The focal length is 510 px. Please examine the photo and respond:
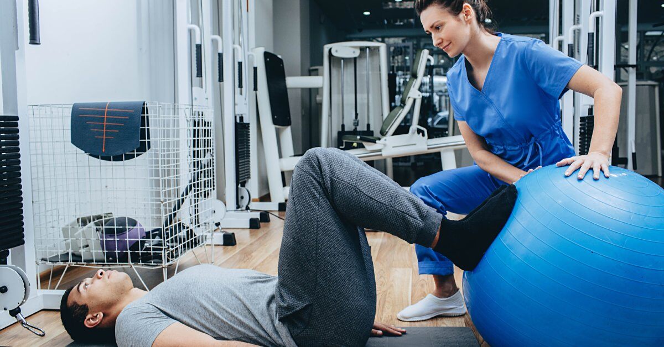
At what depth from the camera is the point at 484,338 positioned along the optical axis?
122 centimetres

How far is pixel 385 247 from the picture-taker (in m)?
2.64

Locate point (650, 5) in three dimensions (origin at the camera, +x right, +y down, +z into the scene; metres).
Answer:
(4.45, -2.35, 7.09)

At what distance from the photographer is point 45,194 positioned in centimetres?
199

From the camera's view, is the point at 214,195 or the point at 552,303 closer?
the point at 552,303

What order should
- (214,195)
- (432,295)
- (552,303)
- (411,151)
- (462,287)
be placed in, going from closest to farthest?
(552,303)
(462,287)
(432,295)
(214,195)
(411,151)

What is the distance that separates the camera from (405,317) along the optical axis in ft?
5.19

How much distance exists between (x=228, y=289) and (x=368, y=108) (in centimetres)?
386

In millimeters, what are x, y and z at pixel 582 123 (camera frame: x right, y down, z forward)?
(1243, -248, 2518)

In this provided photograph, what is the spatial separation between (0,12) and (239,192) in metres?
1.97

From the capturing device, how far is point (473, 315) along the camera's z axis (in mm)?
1218

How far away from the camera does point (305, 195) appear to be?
110 cm

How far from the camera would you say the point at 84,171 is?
2184 millimetres

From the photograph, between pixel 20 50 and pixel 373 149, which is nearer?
pixel 20 50

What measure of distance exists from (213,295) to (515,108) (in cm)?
94

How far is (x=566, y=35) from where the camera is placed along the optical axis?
11.0ft

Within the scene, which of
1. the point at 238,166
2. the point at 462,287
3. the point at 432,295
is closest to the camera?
the point at 462,287

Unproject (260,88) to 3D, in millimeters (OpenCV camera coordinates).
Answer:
(-565, -674, 4004)

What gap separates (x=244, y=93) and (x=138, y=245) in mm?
1717

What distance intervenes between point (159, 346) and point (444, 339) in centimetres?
74

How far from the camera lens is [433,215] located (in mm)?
1123

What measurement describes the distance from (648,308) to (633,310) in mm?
30
